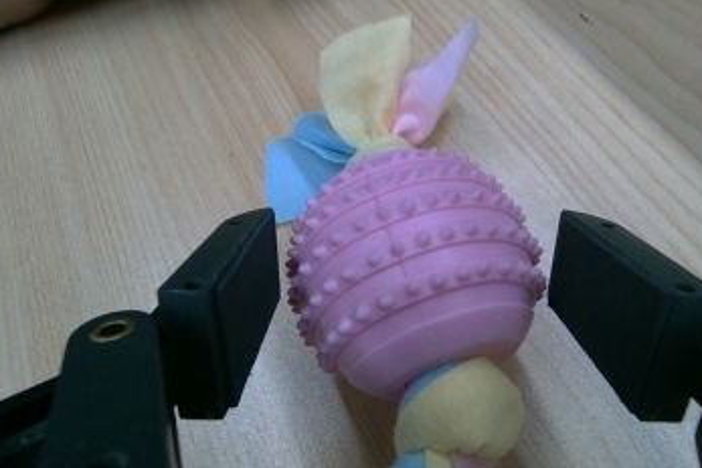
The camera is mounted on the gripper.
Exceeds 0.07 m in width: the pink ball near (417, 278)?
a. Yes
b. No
b. No

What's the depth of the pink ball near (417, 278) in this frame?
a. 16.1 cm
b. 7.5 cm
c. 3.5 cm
b. 7.5 cm

